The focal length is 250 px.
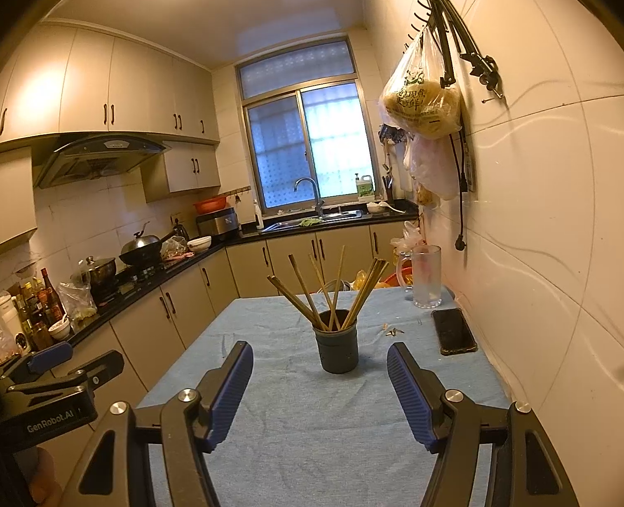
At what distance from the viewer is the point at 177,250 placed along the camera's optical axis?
5.242 feet

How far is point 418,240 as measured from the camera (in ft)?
4.383

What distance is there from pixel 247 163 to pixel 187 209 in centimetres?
69.8

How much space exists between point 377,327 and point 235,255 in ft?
4.934

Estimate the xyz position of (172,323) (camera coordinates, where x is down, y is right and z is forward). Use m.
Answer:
(0.368, -0.778, 1.212)

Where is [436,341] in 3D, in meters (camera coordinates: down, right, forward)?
(0.176, 0.257, 0.454)

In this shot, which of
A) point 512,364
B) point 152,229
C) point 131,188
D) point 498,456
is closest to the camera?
point 498,456

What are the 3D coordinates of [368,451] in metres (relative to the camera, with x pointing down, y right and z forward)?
(0.260, 0.075, 0.254)

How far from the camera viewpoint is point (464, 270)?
772 millimetres

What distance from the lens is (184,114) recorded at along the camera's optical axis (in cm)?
163.2

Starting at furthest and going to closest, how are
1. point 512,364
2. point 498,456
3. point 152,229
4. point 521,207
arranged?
point 152,229 > point 512,364 > point 521,207 > point 498,456

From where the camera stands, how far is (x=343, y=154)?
214.4 cm

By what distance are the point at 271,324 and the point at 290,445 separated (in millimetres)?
382

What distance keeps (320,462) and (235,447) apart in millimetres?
133

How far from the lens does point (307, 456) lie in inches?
10.30

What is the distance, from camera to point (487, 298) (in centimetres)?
58.0

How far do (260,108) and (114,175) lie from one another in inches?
57.82

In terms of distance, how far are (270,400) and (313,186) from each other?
203.7 centimetres

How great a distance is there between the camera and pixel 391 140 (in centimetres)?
176.3

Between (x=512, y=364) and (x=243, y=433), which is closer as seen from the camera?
(x=243, y=433)

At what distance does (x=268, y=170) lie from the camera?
2330 mm

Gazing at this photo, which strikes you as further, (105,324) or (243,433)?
(105,324)

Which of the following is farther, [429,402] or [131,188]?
[131,188]
